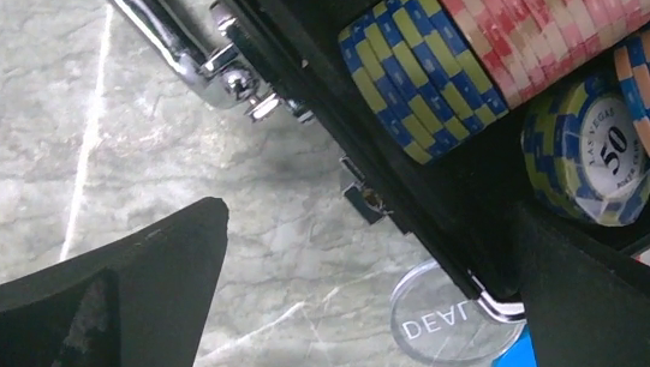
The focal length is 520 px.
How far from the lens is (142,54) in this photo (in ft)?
0.52

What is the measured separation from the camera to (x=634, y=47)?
115mm

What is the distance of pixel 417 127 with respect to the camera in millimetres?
113

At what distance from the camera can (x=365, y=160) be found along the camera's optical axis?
12.5 cm

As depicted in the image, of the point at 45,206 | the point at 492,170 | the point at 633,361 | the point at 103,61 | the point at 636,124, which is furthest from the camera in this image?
the point at 45,206

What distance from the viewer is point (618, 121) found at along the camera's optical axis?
0.12 m

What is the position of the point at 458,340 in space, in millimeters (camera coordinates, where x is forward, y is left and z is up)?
(198, -51, -59)

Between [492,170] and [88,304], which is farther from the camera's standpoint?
[492,170]

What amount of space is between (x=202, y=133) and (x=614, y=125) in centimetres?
12.0

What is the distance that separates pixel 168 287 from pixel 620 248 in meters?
0.12

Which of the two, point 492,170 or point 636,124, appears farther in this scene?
point 492,170

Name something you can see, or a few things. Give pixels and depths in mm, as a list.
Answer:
- dealer button (441, 316): 193 mm

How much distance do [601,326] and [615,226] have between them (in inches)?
2.08

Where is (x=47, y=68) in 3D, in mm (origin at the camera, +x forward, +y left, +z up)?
(164, 82, 35)

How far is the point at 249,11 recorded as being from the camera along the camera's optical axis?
0.11 m

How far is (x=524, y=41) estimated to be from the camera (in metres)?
0.10

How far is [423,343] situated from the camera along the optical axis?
7.85 inches

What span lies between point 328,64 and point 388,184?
1.32 inches
